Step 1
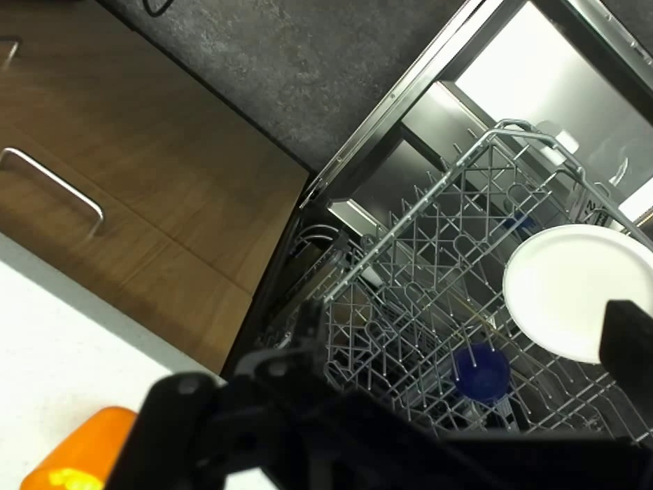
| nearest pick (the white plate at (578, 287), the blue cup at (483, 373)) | white plate |
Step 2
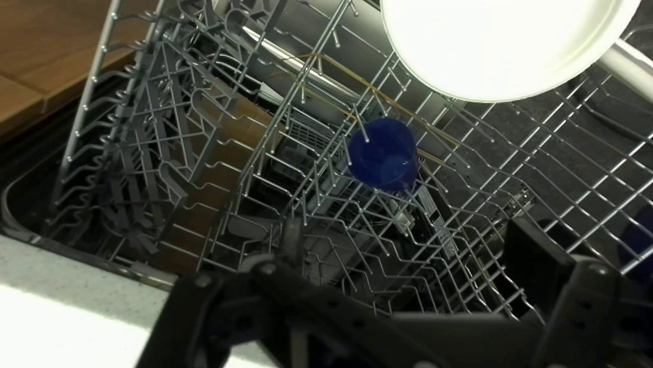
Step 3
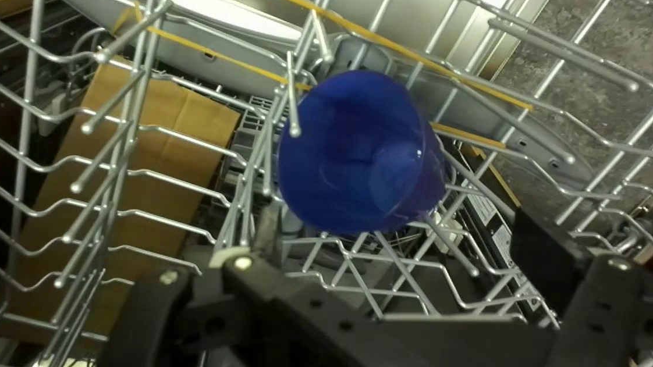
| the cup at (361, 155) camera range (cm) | 22.0 |
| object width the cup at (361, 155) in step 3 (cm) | 7.5 |
